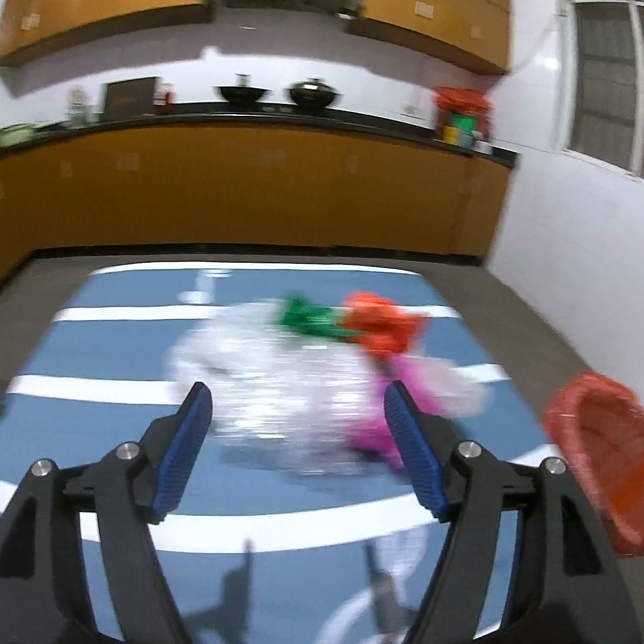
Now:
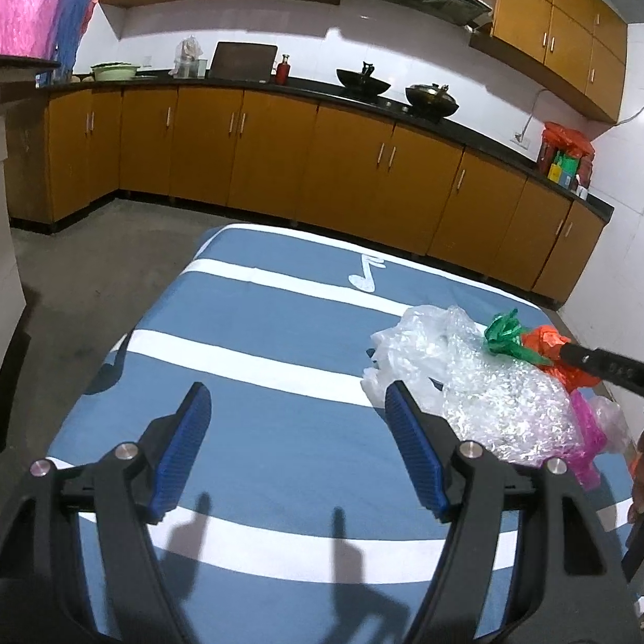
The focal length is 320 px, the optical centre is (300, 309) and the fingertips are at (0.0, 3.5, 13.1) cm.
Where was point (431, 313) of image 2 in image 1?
[244, 311]
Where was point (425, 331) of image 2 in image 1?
[224, 330]
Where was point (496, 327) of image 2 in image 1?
[284, 310]
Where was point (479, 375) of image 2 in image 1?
[272, 360]
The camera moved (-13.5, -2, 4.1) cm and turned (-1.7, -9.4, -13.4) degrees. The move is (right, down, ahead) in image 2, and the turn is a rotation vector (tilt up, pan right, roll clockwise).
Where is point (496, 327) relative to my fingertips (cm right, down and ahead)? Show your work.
Match in image 1: (284, 310)
Lens distortion: too large to triangulate
Depth ≈ 23.8 cm
Right of the camera ≈ 16.9 cm
Down from the camera ≈ 1.6 cm
From the fingertips = (right, down, depth) - fingertips = (16.9, 1.6, 23.8) - (0.0, 3.5, 13.1) = (16.9, -1.9, 10.7) cm
Between the fingers? no
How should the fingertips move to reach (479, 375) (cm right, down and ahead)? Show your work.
Match in image 1: (272, 360)
Lens distortion: too large to triangulate
Depth ≈ 22.6 cm
Right of the camera ≈ 14.5 cm
Down from the camera ≈ 5.4 cm
From the fingertips = (right, down, depth) - fingertips = (14.5, 5.4, 22.6) - (0.0, 3.5, 13.1) = (14.5, 1.9, 9.5) cm
Between the fingers? no
